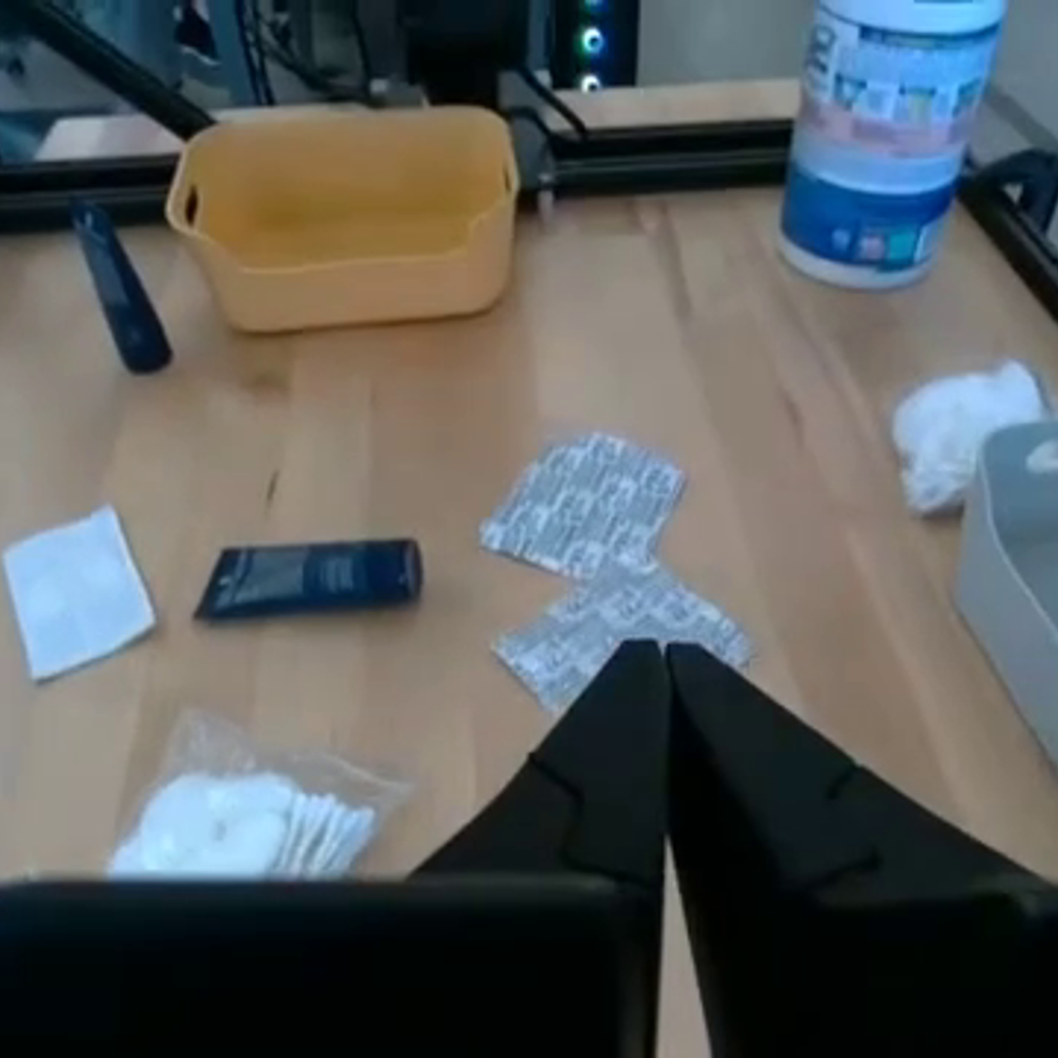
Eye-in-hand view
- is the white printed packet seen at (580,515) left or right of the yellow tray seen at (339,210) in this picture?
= right
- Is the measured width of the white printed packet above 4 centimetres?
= yes
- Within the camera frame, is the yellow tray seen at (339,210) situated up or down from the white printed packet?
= up
